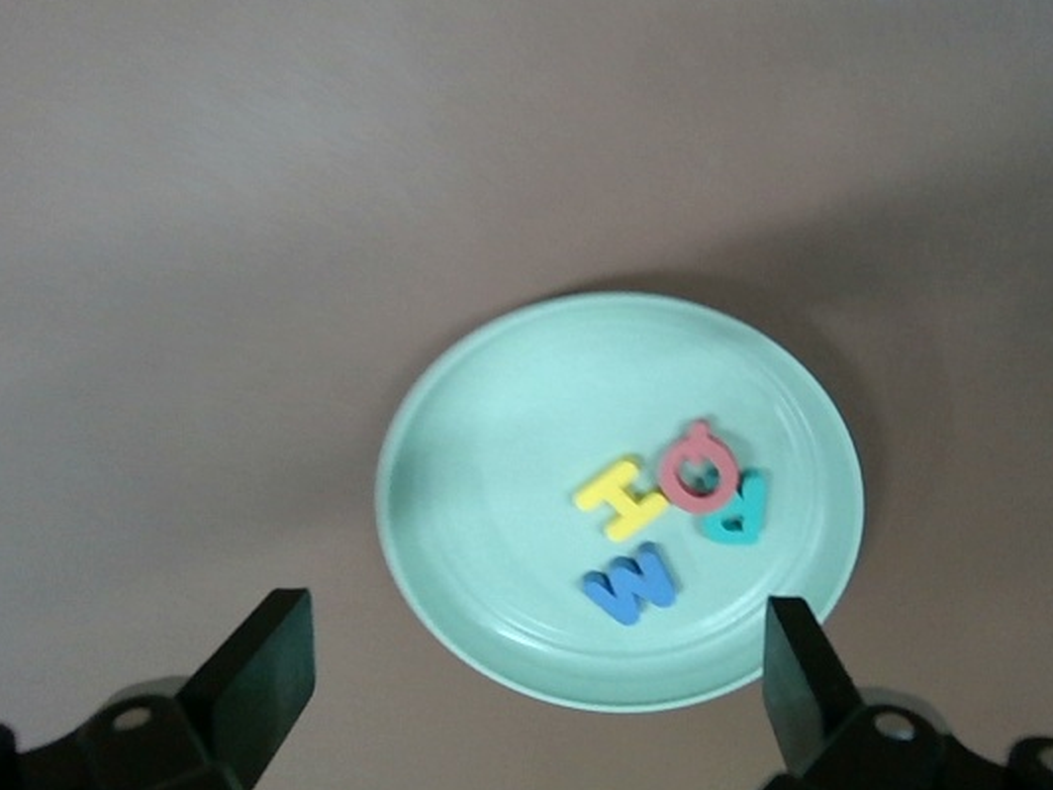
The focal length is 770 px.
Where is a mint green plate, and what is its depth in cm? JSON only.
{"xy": [485, 454], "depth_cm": 33.6}
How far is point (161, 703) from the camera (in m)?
0.107
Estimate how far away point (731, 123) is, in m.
0.287
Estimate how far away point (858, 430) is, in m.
0.328
